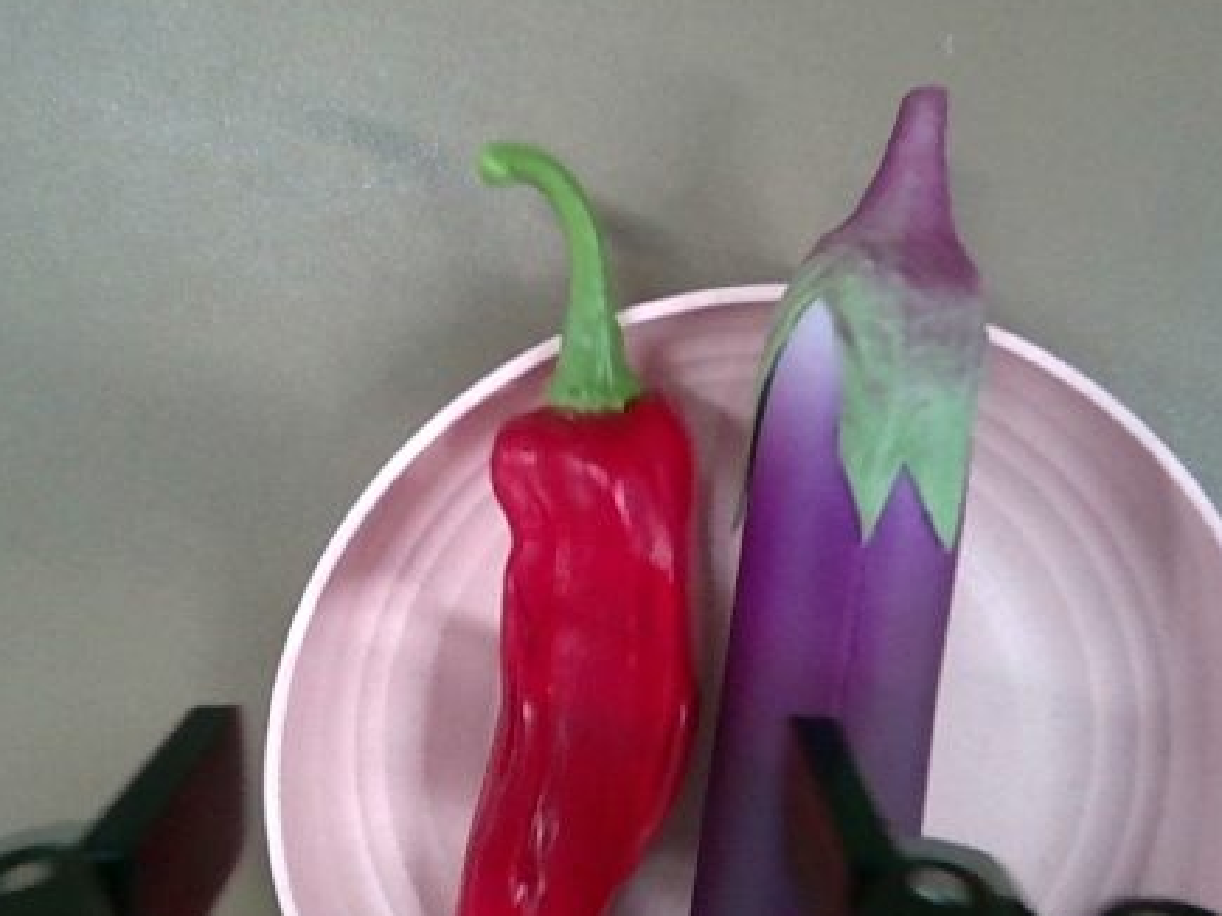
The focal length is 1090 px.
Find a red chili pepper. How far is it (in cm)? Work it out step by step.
Position in the image: (594, 473)
Edges: (505, 592), (690, 599)
Size in the image = sqrt((690 - 505)**2 + (599 - 592)**2) = 185 px
Real size ~ 3.3 cm
Distance = focal length * real size / size in the image = 1090 * 3.3 / 185 = 19.4 cm
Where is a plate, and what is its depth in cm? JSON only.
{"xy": [1113, 726], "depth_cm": 22.5}
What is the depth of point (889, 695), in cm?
17.3
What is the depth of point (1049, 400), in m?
0.20
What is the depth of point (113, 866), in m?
0.12
